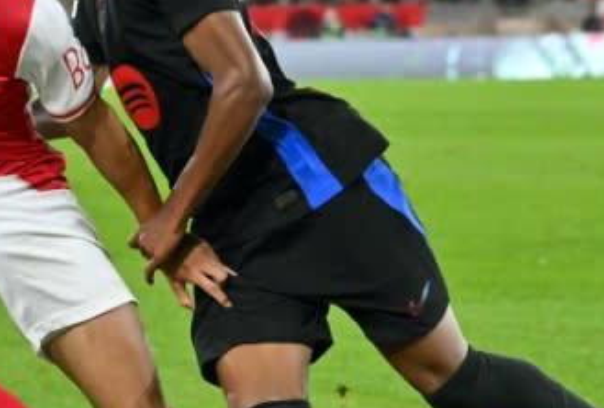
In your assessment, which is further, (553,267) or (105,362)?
(553,267)

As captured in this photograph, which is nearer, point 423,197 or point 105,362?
point 105,362

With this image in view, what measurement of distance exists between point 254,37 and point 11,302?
2.98 feet

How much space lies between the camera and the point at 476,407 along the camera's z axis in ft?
18.7

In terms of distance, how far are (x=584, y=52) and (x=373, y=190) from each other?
3553 centimetres

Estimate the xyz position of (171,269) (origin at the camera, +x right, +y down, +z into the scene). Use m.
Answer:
(-0.32, 0.16, 5.45)

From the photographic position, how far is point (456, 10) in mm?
45045

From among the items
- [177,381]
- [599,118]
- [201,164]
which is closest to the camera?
[201,164]

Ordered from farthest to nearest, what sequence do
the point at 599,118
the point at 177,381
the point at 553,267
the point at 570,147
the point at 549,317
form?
the point at 599,118 > the point at 570,147 > the point at 553,267 > the point at 549,317 > the point at 177,381

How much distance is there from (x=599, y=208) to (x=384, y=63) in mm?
23169

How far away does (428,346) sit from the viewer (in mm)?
5631

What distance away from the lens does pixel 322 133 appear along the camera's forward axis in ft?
18.2

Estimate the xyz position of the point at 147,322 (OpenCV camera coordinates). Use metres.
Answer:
(-0.80, 0.62, 11.66)

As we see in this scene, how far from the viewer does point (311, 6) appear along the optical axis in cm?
4367

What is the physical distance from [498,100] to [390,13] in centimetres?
1165

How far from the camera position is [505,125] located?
1055 inches

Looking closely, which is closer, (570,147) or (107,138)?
(107,138)

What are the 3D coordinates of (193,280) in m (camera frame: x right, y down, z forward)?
(-0.26, 0.18, 5.43)

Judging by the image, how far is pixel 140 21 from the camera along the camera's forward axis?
17.7ft

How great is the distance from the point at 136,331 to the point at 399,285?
26.9 inches

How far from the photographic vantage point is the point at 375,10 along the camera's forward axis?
144 feet

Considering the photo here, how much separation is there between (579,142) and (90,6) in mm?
18700

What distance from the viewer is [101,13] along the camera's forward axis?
18.0 feet
